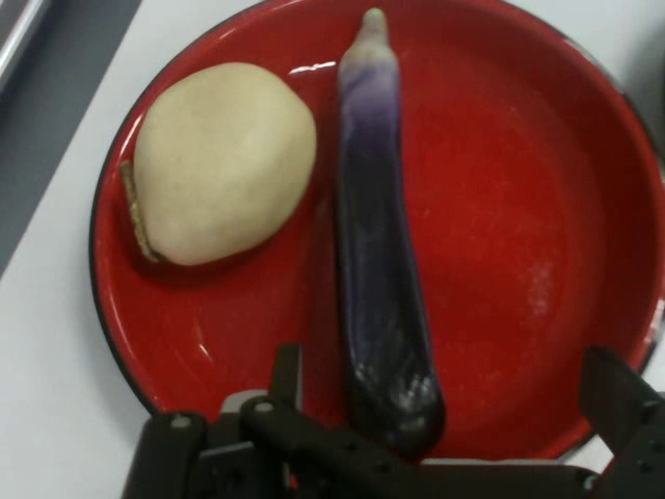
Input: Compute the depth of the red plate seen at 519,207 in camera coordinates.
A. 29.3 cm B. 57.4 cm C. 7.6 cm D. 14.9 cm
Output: A
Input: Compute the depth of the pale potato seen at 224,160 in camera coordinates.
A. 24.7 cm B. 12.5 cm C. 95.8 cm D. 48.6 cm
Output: A
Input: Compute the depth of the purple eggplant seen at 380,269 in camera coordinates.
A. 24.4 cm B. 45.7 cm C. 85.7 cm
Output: A
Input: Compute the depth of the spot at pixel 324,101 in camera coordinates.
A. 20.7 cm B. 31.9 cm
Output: B
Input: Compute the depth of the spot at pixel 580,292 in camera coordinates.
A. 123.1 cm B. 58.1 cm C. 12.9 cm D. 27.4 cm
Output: D
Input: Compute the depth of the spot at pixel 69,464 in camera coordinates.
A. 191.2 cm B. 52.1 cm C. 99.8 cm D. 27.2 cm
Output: D
